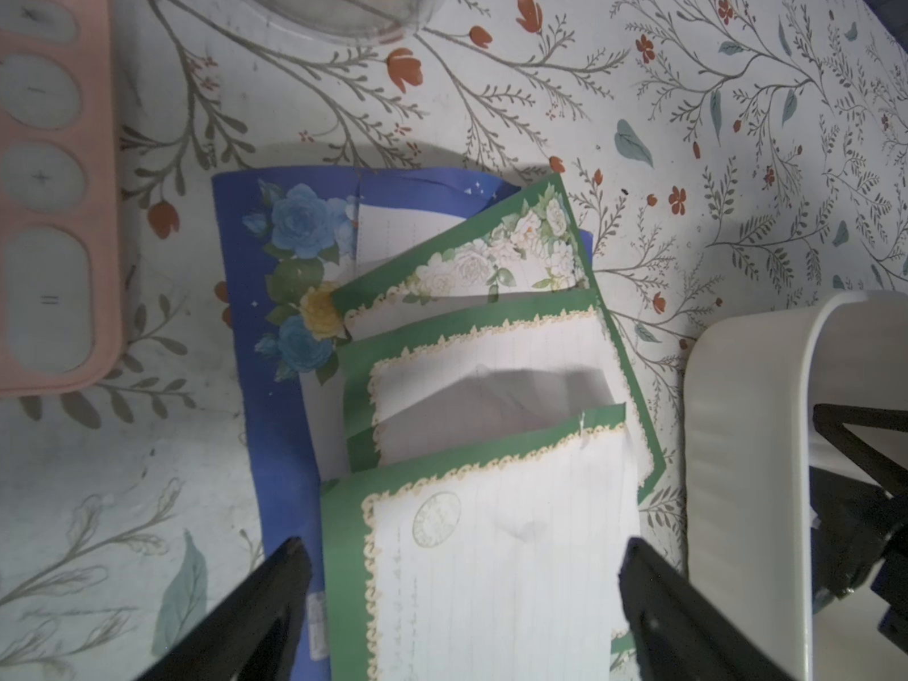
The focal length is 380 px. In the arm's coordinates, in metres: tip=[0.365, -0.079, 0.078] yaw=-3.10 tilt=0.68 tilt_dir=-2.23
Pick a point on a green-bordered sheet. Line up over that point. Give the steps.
Green-bordered sheet: at (476, 540)
Spot straight below the gripper: (411, 503)
Error right in the picture ≈ 0.026 m
Error up in the picture ≈ -0.018 m
Picture right, in the arm's axes = (cos(yaw), sin(yaw)) = (cos(-3.10), sin(-3.10)) = (-0.999, -0.042)
Picture up, in the arm's axes = (-sin(yaw), cos(yaw)) = (0.042, -0.999)
Move = error right × picture right + error up × picture up = 0.026 × (-0.999, -0.042) + (-0.018) × (0.042, -0.999) = (-0.027, 0.017) m
Goal = tip + move = (0.365, -0.079) + (-0.027, 0.017) = (0.338, -0.062) m
Length of the move = √((-0.027)² + 0.017²) = 0.032 m
Lined up before the move (within 0.02 m)? 0.032 ≥ 0.02, so no
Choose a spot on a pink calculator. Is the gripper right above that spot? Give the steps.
Pink calculator: at (19, 194)
Spot straight below the gripper: (411, 503)
Error right in the picture ≈ -0.099 m
Error up in the picture ≈ 0.085 m
Picture right, in the arm's axes = (cos(yaw), sin(yaw)) = (cos(-3.10), sin(-3.10)) = (-0.999, -0.042)
Picture up, in the arm's axes = (-sin(yaw), cos(yaw)) = (0.042, -0.999)
Move = error right × picture right + error up × picture up = -0.099 × (-0.999, -0.042) + 0.085 × (0.042, -0.999) = (0.102, -0.081) m
Goal = tip + move = (0.365, -0.079) + (0.102, -0.081) = (0.467, -0.160) m
Length of the move = √(0.102² + (-0.081)²) = 0.130 m
Lined up (within 0.02 m)? 0.130 ≥ 0.02, so no
